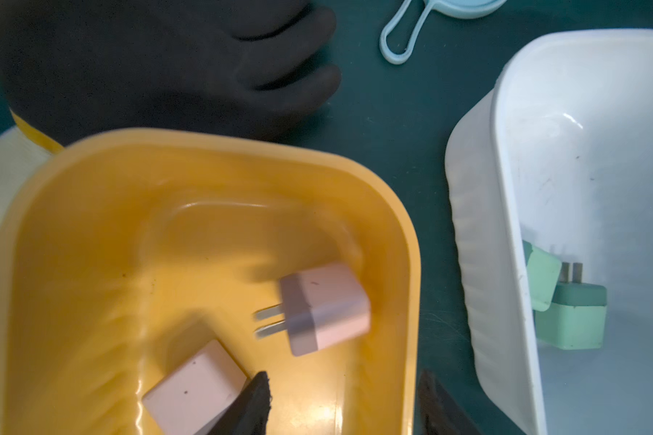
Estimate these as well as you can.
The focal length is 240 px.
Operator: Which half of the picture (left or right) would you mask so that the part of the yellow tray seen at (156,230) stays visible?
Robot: Right
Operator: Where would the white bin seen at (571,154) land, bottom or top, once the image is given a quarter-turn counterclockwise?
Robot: Top
